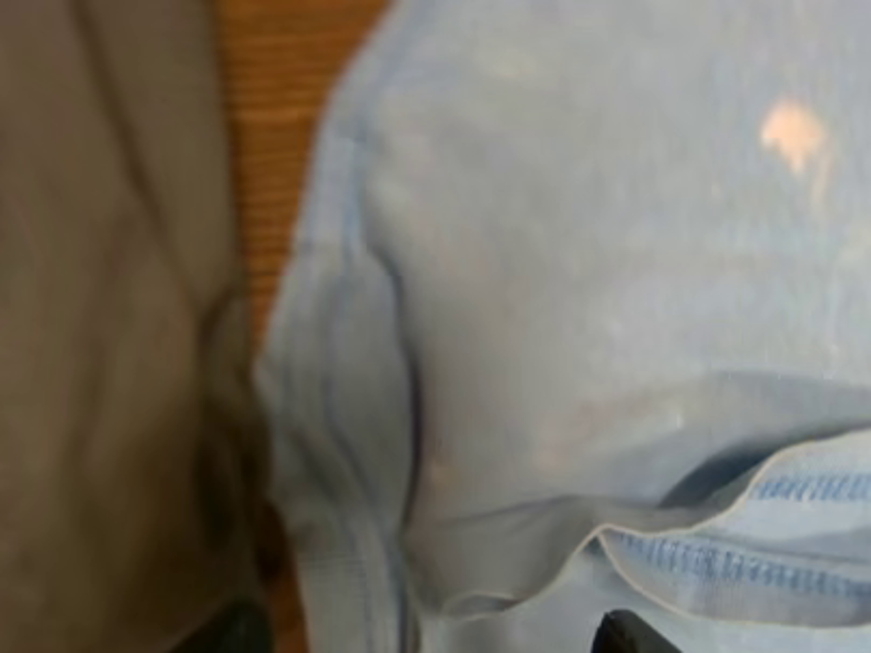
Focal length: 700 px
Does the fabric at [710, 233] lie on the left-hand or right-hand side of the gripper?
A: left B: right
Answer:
B
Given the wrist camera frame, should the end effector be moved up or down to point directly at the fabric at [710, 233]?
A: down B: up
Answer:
B
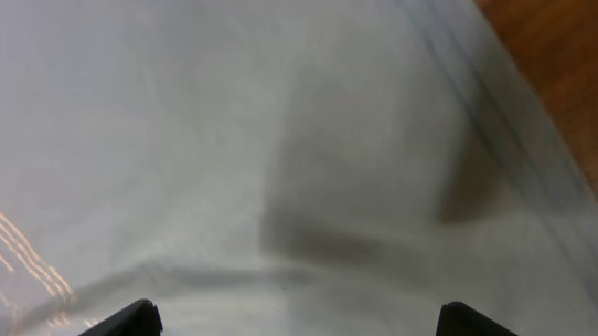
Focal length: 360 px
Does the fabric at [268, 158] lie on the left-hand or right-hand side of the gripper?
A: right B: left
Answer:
B
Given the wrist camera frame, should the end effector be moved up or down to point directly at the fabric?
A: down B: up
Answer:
B
